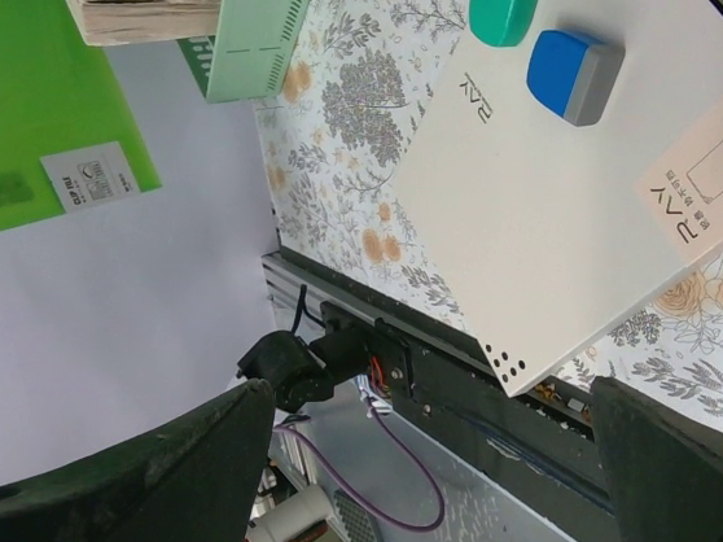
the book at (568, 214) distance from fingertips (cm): 26.2
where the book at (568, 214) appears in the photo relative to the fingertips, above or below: above
